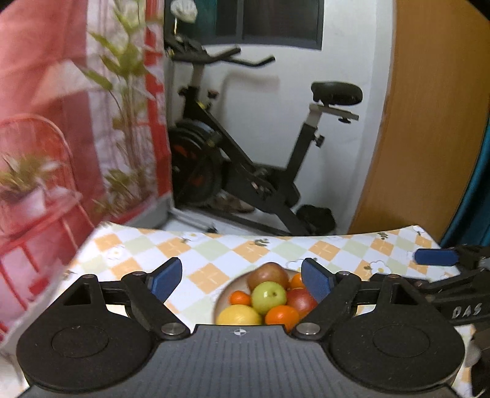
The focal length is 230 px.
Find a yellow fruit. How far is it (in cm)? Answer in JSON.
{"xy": [239, 314], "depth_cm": 27.0}
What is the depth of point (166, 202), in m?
1.191
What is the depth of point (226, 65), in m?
1.099
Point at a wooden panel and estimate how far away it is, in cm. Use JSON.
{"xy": [429, 122], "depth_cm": 39.0}
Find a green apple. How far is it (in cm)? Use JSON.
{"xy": [269, 296], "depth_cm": 27.4}
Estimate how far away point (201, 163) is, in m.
1.107
